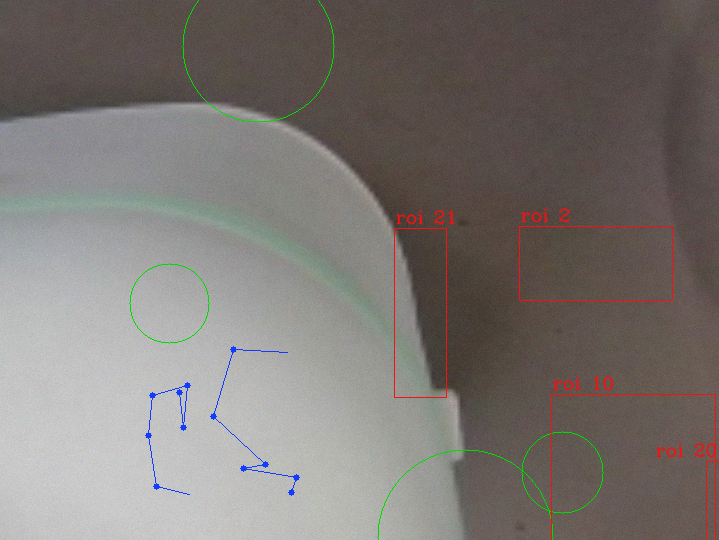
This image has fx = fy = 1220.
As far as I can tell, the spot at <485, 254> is 35.7cm from the camera.
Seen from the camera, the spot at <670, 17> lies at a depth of 33.7cm.
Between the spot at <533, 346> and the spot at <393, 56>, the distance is 9.5cm.
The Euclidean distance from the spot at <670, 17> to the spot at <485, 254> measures 8.1cm.
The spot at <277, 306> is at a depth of 18.7cm.
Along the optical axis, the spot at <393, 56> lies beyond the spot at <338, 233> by 10.1cm.
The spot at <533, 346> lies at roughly 36.5cm from the camera.
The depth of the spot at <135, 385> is 17.5cm.
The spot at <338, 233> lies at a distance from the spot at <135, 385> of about 7.5cm.
